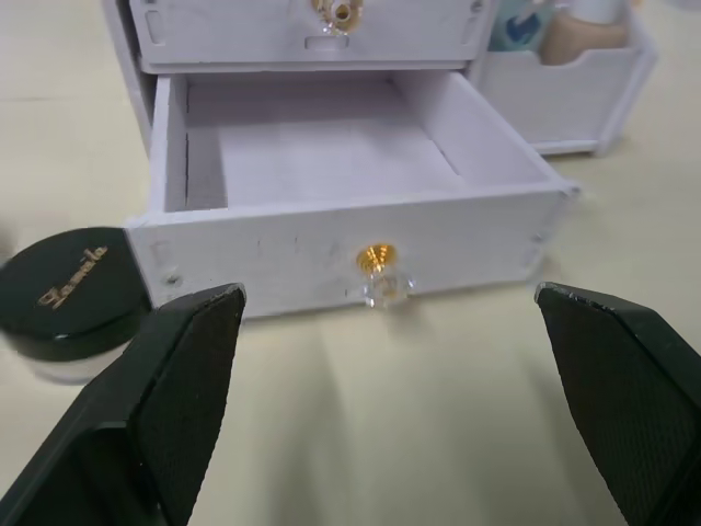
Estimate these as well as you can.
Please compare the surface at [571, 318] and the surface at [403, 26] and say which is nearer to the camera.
surface at [571, 318]

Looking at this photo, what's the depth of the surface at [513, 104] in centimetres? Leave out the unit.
25.1

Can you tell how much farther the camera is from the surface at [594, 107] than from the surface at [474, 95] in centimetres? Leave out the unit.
5.9

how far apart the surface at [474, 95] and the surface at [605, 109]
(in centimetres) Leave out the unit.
12.0

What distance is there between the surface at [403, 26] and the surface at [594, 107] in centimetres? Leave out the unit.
14.7

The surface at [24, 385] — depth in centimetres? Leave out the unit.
14.9

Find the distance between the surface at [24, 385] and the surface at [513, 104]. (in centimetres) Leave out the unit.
26.9

